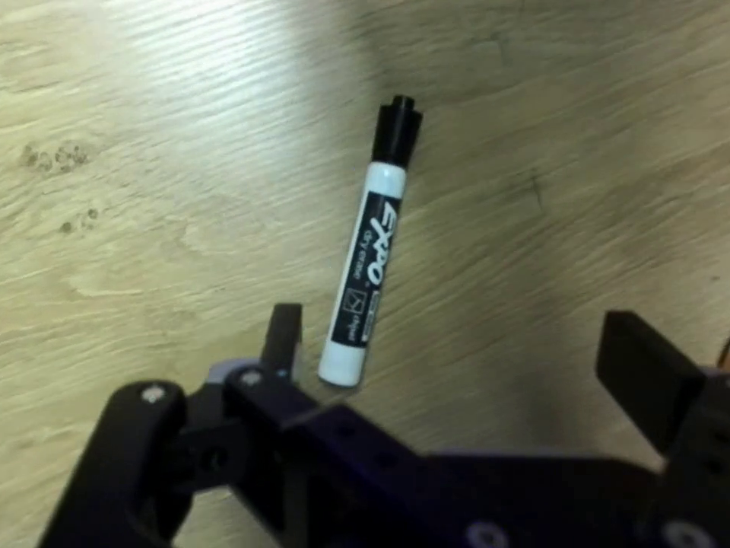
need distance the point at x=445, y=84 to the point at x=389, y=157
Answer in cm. 4.3
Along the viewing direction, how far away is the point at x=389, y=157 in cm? 22.5
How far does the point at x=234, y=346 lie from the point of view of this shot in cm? 24.0
